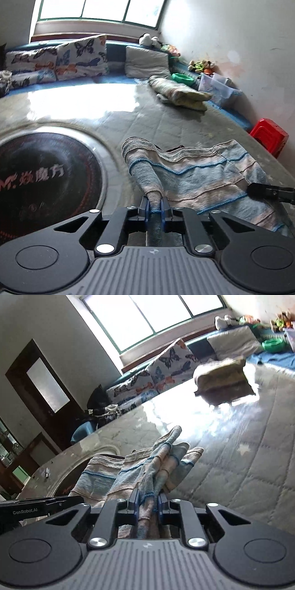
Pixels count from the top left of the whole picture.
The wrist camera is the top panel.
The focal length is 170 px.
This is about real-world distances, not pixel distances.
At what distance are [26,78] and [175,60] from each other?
1.89 m

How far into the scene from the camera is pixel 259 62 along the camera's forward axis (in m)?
1.36

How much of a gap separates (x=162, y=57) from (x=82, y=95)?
1.90 metres

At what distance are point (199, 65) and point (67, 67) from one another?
1563 millimetres

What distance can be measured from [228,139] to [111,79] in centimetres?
150.4

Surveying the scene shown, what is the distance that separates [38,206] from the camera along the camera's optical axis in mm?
176

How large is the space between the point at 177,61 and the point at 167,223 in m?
2.46

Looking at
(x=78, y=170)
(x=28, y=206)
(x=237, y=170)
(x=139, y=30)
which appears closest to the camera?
(x=28, y=206)

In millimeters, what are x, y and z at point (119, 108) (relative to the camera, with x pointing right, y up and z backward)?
(-70, 99, -416)

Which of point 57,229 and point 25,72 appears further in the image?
point 25,72

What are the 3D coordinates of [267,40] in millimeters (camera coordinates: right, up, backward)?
(1249, 1192, -1188)

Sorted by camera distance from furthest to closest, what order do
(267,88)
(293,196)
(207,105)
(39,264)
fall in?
(267,88)
(207,105)
(293,196)
(39,264)

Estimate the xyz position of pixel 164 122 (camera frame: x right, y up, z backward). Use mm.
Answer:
(42, 61, -410)

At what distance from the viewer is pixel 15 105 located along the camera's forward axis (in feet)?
1.11

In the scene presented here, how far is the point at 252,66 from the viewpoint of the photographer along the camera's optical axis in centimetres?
144.3

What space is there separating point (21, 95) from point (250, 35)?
83.19 inches

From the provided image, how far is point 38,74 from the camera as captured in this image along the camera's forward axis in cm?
124.2

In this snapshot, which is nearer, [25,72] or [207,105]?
[207,105]

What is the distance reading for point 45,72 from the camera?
130.0 centimetres

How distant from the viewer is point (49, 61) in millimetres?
1325

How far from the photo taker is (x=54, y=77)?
1.35 m

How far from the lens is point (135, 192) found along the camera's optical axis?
0.752 ft

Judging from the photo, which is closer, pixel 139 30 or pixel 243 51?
pixel 243 51
